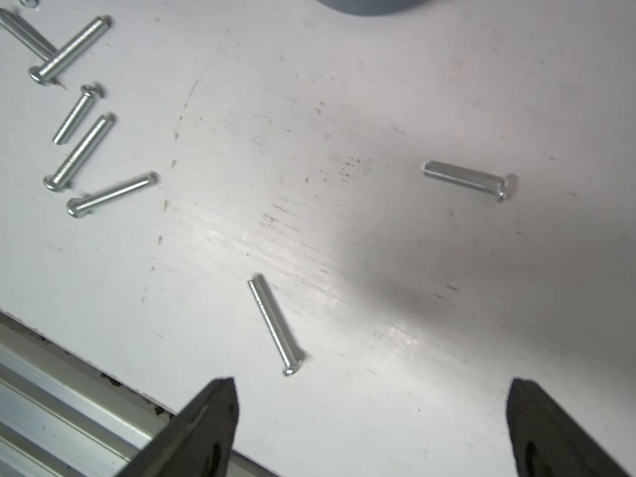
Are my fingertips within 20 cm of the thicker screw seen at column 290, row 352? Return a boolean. True
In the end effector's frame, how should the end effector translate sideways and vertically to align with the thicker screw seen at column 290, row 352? 3.4 cm left, then 4.3 cm down
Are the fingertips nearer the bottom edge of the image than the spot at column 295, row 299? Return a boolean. True
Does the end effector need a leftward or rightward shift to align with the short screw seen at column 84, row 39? Left
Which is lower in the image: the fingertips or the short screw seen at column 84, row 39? The fingertips
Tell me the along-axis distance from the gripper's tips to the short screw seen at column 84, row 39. Roughly 11.4 cm
